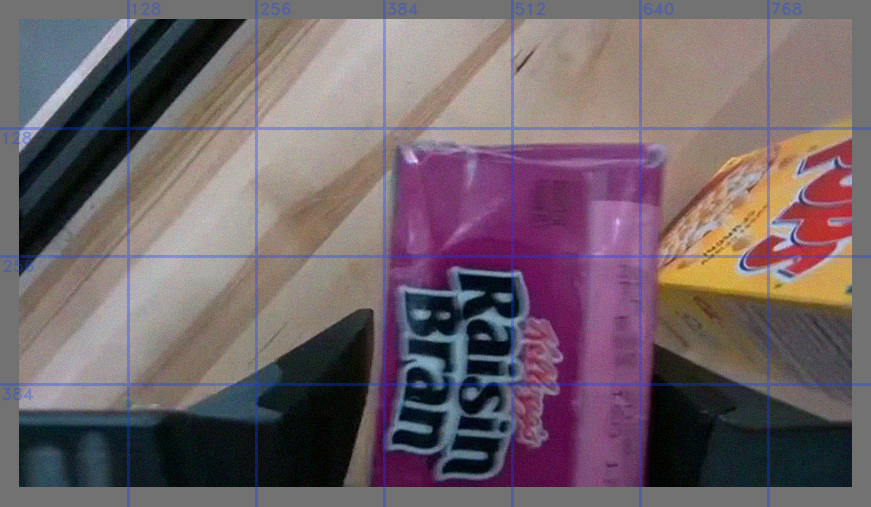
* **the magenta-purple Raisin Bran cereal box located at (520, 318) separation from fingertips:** 4.6 centimeters
